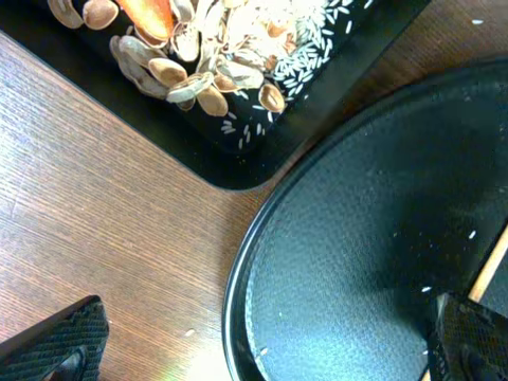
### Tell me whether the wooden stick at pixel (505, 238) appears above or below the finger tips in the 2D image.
In the 2D image, the wooden stick at pixel (505, 238) is above the finger tips.

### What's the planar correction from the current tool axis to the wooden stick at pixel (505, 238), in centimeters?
It's 16.7 cm right and 6.8 cm down in the gripper's frame.

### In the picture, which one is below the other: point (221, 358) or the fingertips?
Point (221, 358) appears below the fingertips in the picture.

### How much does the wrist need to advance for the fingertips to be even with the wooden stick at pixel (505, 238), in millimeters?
138 mm.

